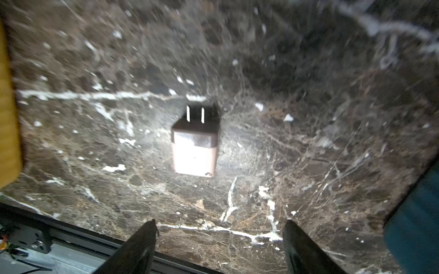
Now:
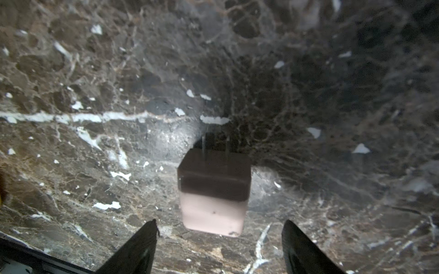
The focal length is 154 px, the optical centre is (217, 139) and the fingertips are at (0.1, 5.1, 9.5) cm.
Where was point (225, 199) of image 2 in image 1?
[202, 147]
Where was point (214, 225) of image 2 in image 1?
[195, 167]
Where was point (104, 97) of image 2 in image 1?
[118, 80]
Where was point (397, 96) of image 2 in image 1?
[303, 83]
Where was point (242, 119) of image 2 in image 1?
[213, 98]
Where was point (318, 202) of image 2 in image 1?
[266, 157]
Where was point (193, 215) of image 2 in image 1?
[180, 161]
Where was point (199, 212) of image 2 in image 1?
[185, 158]
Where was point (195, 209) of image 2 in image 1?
[182, 155]
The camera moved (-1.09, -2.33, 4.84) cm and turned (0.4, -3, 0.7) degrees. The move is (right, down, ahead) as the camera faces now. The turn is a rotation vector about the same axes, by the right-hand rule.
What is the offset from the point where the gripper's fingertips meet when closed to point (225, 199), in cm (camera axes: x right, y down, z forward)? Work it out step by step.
Match in image 1: (202, 147)
Lens distortion: small
Corrected for the turn = (202, 147) rotated by (-0.4, 3, -0.7) degrees = (210, 148)
Parallax in y = 148 - 199 = -51 px
Pixels from centre = 148 - 139 = 9 px
Depth = (focal length · move down - pixels from centre · move ahead) / parallax = (154 · (-2.33) - 9 · 4.84) / (-51) = (-358.82 - 43.56) / (-51) = -402.38 / (-51) = 7.9 cm
Right of the camera ≈ 0.4 cm
Down from the camera ≈ 2.9 cm
Offset = (right, down, depth) - fingertips = (0.4, 2.9, 7.9) - (0.1, 5.1, 9.5) = (0.3, -2.2, -1.6) cm
If I closed now, would that point be between the fingertips? no
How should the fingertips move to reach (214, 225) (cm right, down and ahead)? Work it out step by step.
Match in image 1: (195, 167)
Lens distortion: small
Corrected for the turn = (195, 167) rotated by (-0.4, 3, -0.7) degrees = (203, 168)
Parallax in y = 168 - 225 = -57 px
Pixels from centre = 168 - 139 = 29 px
Depth = (focal length · move down - pixels from centre · move ahead) / parallax = (154 · (-2.33) - 29 · 4.84) / (-57) = (-358.82 - 140.36) / (-57) = -499.18 / (-57) = 8.8 cm
Right of the camera ≈ -0.1 cm
Down from the camera ≈ 4.5 cm
Offset = (right, down, depth) - fingertips = (-0.1, 4.5, 8.8) - (0.1, 5.1, 9.5) = (-0.2, -0.6, -0.7) cm
If I closed now, would that point be between the fingertips? yes
